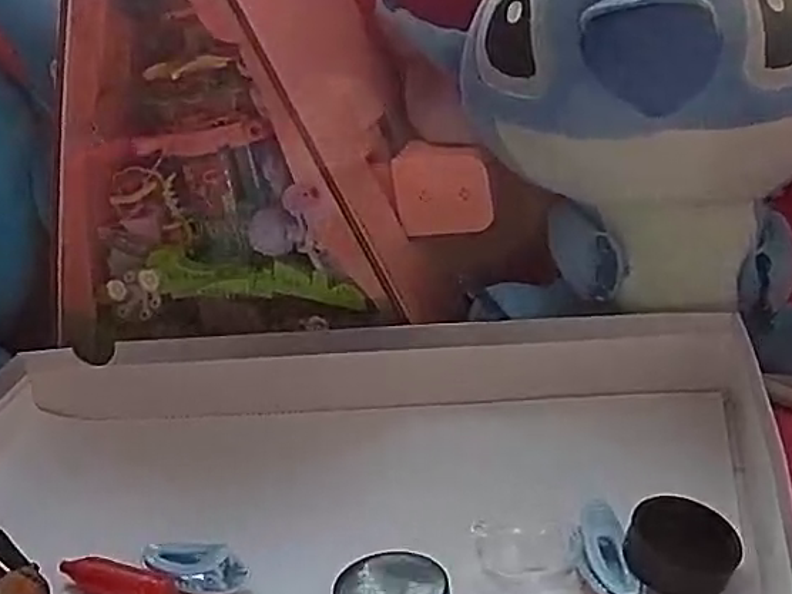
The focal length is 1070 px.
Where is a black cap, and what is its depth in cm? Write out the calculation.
Location: (680, 544)
Endpoints: (626, 530), (737, 567)
Apparent size = sqrt((737 - 626)^2 + (567 - 530)^2) = 117 px
Real size ≈ 3.4 cm
Distance = focal length * real size / apparent size = 1070 * 3.4 / 117 = 31.1 cm
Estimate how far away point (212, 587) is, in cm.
31.3
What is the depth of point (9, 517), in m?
0.371
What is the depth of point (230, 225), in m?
0.433
